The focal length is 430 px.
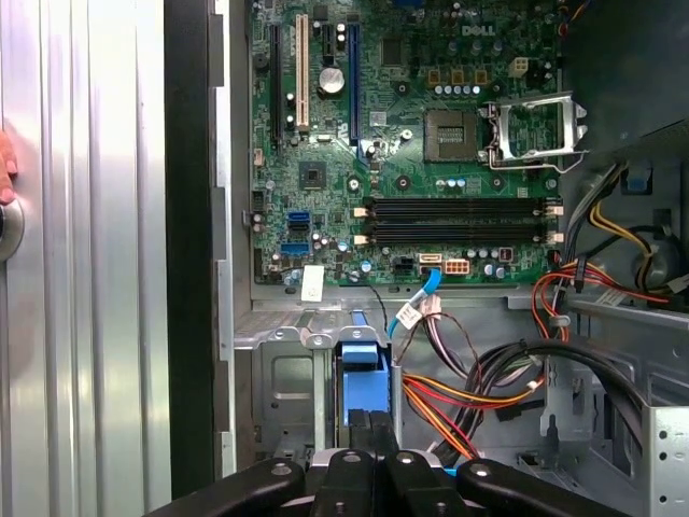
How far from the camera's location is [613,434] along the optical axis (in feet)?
1.12

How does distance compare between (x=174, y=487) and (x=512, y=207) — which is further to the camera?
(x=512, y=207)

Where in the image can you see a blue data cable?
[427, 289]

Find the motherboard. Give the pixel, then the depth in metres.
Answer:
[409, 140], 0.336 metres

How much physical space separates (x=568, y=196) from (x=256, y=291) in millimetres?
267

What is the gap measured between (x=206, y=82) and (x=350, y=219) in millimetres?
174

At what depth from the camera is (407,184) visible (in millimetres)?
337

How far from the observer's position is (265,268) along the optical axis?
1.102ft

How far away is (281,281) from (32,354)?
0.22m

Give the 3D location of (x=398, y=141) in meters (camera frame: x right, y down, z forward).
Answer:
(0.043, -0.097, 0.336)

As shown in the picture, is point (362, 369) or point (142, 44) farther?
point (142, 44)

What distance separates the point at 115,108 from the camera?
0.35 metres

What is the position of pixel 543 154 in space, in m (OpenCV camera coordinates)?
(0.150, -0.083, 0.319)

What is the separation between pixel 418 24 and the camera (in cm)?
33.6

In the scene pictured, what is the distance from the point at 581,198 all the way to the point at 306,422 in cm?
29.3

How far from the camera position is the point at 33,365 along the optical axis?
1.168 feet

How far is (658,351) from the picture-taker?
23.4cm

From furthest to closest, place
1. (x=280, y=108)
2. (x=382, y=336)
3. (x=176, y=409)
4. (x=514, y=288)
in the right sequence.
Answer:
(x=514, y=288) > (x=280, y=108) > (x=382, y=336) > (x=176, y=409)

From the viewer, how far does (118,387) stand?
1.174 feet
